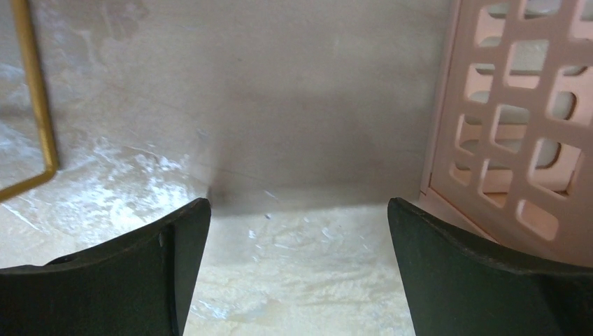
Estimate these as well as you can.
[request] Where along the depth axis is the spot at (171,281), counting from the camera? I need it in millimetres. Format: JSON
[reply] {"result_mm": 105}
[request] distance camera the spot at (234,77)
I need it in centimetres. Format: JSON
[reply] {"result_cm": 13.6}
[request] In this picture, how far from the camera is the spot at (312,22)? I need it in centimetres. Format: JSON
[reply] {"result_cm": 13.1}
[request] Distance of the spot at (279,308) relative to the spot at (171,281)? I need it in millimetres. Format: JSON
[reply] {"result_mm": 96}
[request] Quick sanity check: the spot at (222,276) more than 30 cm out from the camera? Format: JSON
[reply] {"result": false}
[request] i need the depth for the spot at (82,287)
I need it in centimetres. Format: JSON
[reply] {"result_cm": 6.3}
